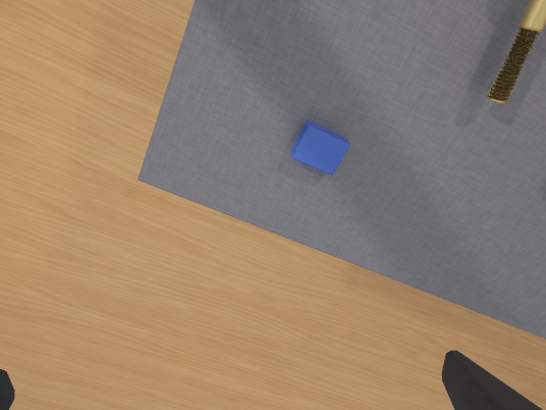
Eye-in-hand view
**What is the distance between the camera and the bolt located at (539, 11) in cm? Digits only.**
28.8

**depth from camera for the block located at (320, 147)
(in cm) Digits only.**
33.8

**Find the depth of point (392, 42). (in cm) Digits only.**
32.0

